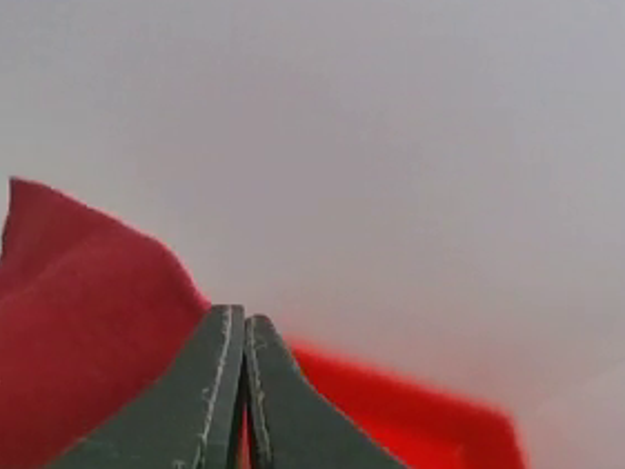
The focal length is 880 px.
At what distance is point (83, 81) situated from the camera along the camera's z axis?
22.68 inches

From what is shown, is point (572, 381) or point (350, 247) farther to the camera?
point (572, 381)

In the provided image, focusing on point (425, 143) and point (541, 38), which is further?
point (425, 143)

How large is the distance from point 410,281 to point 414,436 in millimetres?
280

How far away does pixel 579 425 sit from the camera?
39.89 inches

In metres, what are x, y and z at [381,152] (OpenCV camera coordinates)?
(0.052, -0.063, 0.673)

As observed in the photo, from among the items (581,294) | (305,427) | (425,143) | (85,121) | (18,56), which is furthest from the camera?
(581,294)

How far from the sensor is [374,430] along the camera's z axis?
0.982 meters

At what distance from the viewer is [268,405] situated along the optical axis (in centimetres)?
10.0

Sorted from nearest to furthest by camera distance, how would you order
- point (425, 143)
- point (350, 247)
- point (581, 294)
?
1. point (425, 143)
2. point (350, 247)
3. point (581, 294)

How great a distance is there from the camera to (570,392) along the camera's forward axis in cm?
103.1

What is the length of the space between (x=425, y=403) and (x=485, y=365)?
0.080 meters

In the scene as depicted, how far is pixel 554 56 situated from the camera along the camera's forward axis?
0.613 meters

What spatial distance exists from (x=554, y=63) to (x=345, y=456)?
574mm

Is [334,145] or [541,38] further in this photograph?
[334,145]

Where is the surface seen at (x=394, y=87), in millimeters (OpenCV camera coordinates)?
(57, -103, 619)

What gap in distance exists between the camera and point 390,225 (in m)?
0.752

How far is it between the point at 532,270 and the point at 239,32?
16.04 inches

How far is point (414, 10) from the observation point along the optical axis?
22.18 inches

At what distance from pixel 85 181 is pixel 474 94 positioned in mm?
297

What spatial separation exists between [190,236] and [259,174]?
0.309 ft

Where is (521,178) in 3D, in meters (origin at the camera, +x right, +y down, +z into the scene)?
(0.168, -0.045, 0.720)

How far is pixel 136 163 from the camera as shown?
2.136 feet
